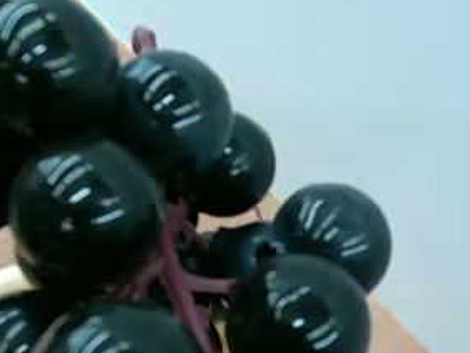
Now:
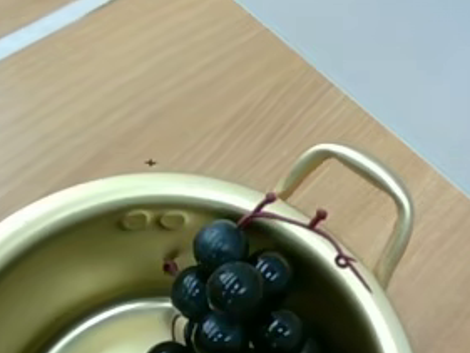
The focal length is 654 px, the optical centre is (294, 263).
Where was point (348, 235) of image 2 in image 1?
hidden
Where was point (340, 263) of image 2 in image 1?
moved
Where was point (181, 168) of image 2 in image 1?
hidden
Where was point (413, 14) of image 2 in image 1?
[345, 145]
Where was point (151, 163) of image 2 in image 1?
hidden
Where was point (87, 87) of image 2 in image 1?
hidden
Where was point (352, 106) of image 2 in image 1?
hidden
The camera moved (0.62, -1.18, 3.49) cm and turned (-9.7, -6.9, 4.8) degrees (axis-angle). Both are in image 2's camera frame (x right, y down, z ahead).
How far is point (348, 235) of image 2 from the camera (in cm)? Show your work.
Match in image 1: hidden, so can't triangulate
Depth ≈ 33.1 cm
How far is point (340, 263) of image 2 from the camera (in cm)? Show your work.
Match in image 1: it moved, so can't triangulate
Depth ≈ 22.9 cm
